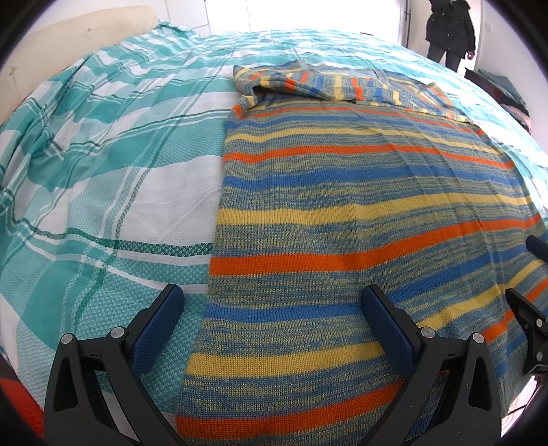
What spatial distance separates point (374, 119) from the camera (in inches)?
7.15

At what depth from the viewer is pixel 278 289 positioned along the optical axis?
91 millimetres

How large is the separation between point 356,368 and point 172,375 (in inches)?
3.11

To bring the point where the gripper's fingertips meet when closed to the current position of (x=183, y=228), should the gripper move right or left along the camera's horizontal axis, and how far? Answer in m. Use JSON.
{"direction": "left", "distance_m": 0.052}

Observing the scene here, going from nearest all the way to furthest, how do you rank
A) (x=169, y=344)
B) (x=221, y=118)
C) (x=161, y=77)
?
(x=169, y=344), (x=221, y=118), (x=161, y=77)

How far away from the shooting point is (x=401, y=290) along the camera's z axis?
3.38 inches

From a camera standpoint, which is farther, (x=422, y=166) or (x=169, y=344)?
(x=422, y=166)

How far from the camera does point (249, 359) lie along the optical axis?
71 millimetres

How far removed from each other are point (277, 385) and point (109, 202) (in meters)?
0.177

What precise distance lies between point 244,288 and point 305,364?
42 mm

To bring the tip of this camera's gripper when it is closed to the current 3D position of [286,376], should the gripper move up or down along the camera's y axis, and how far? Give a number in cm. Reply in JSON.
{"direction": "down", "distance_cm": 2.2}

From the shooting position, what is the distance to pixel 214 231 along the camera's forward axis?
0.366 feet

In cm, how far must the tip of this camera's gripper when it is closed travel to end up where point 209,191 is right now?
7.1

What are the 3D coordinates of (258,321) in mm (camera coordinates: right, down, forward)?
(-6, 39, 82)

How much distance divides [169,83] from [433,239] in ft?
1.530

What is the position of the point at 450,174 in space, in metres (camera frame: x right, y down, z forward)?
(0.151, -0.044, 0.129)

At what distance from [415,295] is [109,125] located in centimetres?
45.4

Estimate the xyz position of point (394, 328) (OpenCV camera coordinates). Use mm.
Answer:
(47, 40, 65)

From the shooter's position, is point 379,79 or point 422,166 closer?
point 422,166

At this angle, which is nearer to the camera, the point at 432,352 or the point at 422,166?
the point at 432,352

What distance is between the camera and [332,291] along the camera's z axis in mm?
91

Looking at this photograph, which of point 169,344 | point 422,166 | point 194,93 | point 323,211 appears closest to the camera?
point 169,344

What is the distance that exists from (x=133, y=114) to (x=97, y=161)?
0.418 feet

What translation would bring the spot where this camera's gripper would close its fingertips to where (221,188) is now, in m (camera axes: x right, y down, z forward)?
(-0.033, -0.060, 0.001)

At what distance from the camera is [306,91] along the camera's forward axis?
21.6 centimetres

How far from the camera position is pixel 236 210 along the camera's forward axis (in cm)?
11.8

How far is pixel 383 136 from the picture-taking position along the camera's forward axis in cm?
16.0
